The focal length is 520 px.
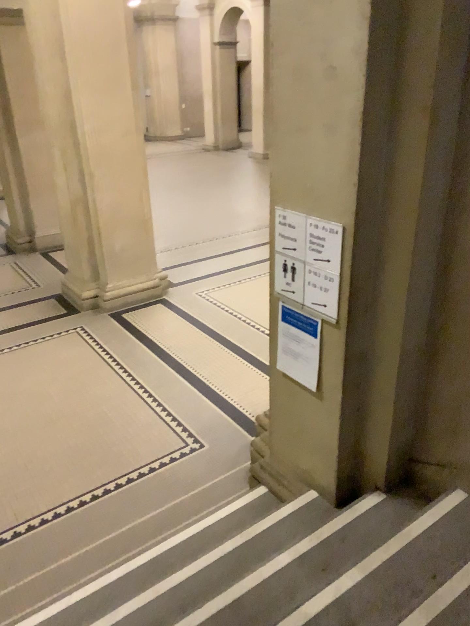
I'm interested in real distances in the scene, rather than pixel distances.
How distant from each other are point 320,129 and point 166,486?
2.37m

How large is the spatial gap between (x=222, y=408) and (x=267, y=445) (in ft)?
3.31

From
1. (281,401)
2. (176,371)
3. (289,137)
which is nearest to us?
(289,137)

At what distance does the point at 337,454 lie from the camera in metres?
2.61

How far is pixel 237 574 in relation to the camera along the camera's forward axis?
2250 mm

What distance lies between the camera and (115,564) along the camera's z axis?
8.72ft

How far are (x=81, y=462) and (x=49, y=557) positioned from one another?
2.52 ft

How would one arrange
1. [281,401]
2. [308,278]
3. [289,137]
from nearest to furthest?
[289,137]
[308,278]
[281,401]

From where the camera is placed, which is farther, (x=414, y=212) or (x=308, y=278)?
(x=308, y=278)

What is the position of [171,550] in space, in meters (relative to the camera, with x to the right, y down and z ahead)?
(-0.32, 1.27, 2.68)

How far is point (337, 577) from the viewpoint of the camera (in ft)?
6.66

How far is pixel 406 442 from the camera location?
253cm

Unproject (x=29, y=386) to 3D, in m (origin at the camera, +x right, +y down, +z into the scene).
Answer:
(-1.74, 0.68, 4.40)

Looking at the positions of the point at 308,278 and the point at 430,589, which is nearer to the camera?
the point at 430,589

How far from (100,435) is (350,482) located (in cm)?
192

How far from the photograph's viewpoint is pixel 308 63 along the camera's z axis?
2.03 metres

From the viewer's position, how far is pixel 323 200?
217cm

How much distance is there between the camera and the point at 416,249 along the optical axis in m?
2.10

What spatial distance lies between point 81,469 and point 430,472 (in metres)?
2.22

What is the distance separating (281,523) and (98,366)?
258 cm

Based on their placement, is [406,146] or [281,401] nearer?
[406,146]

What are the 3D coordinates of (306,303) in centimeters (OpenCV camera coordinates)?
(34, -1, 244)

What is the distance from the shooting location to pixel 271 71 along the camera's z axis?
2.19 metres
